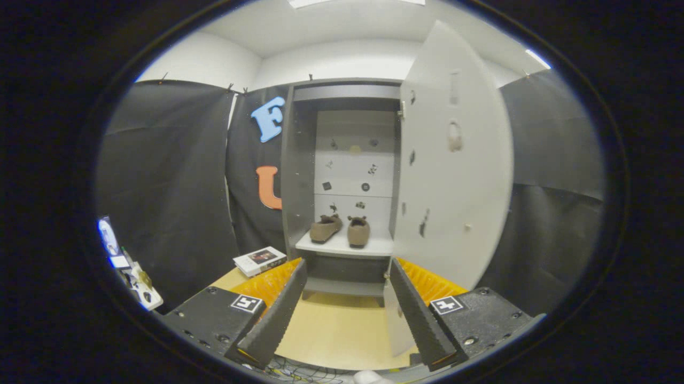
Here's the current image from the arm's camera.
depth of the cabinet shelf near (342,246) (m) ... 0.596
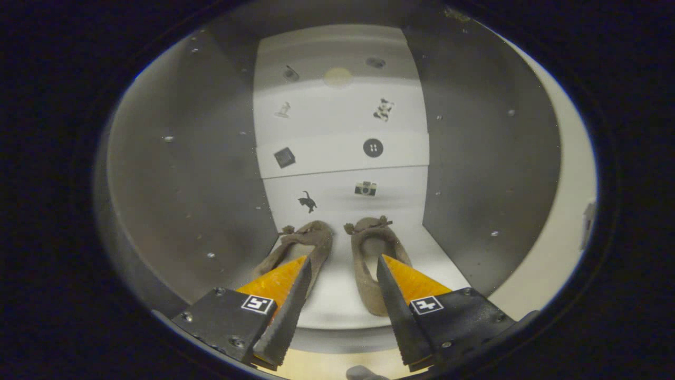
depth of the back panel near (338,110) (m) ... 0.287
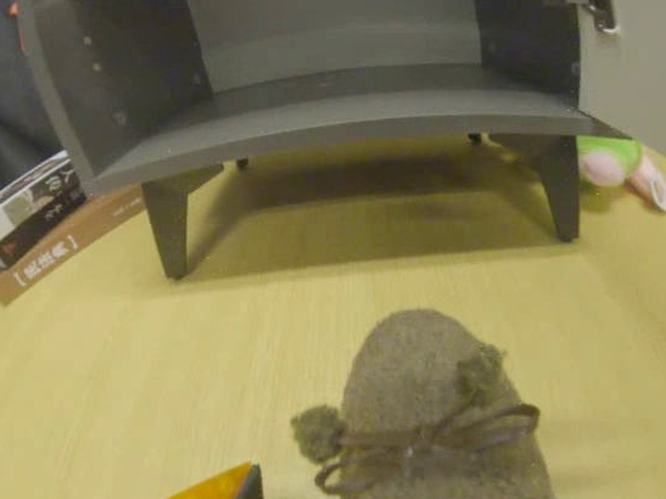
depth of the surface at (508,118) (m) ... 0.214
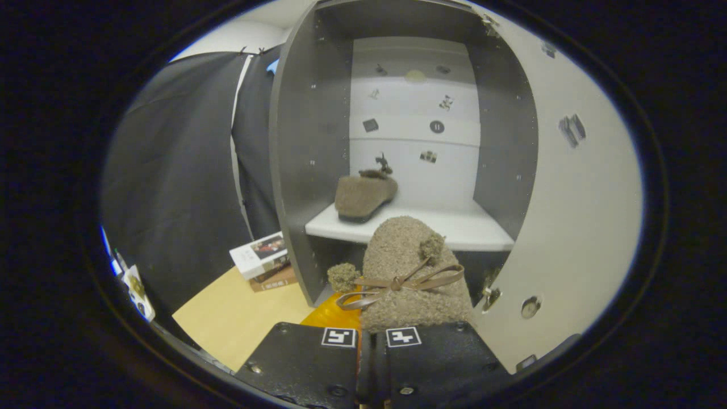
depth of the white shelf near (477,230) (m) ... 0.284
